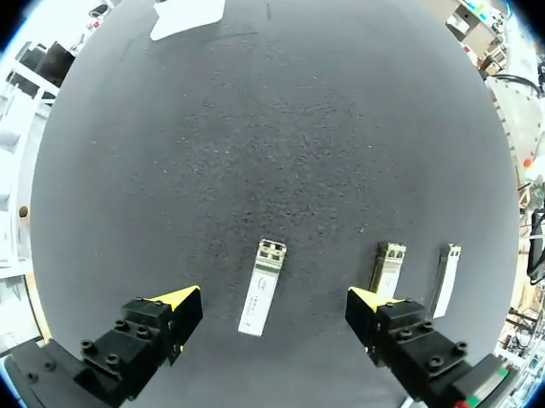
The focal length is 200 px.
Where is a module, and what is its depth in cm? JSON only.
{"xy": [261, 301], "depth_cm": 10.2}
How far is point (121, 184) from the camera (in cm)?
11.4
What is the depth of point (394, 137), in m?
0.11
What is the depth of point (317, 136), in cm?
11.4
